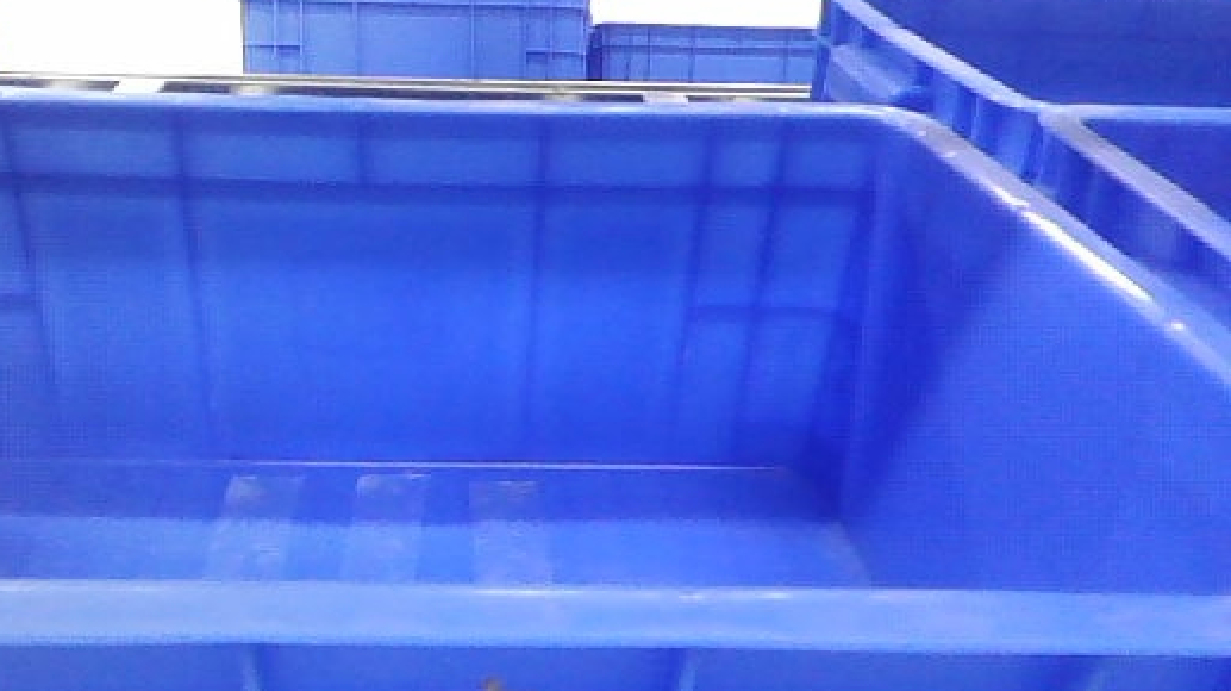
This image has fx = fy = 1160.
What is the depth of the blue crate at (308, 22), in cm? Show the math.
Actual size ≈ 33.9 cm
Edges: (245, 22), (590, 32)
Size in the image = sqrt((590 - 245)^2 + (32 - 22)^2) = 345 px
Distance from the camera = focal length * actual size / size in the image = 1160 * 33.9 / 345 = 114.0 cm
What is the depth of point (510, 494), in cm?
48.2
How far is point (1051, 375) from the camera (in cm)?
32.1
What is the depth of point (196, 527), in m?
0.46
